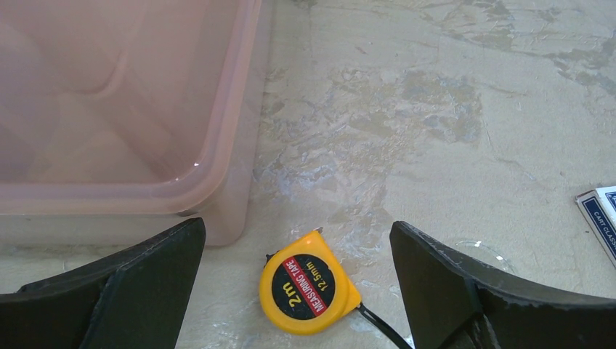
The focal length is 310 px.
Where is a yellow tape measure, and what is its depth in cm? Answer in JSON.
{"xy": [309, 294], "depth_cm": 19.5}
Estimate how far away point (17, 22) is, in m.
0.070
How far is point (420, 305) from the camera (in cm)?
10.9
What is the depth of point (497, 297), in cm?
6.6
